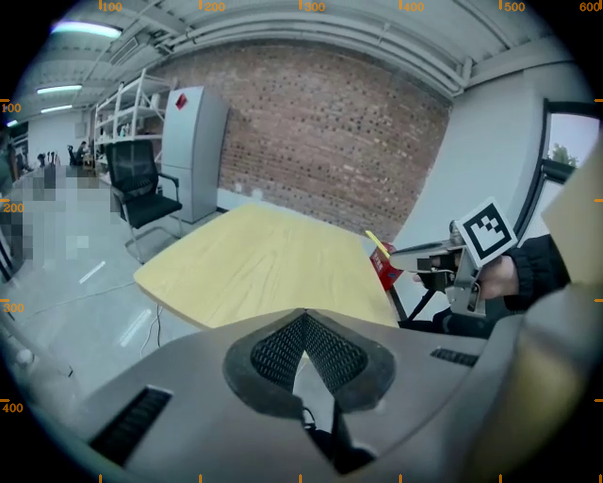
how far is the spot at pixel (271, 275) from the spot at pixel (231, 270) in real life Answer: about 3.6 inches
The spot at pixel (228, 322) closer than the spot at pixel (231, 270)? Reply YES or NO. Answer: YES
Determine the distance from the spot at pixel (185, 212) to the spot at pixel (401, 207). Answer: about 105.1 inches
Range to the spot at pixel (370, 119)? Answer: about 46.7 inches
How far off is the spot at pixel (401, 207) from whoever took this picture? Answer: about 62.7 inches
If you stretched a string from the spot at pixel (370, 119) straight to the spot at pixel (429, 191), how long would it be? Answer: about 41.9 inches
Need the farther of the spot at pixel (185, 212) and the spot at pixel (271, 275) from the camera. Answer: the spot at pixel (185, 212)
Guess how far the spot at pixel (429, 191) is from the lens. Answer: about 51.9 inches
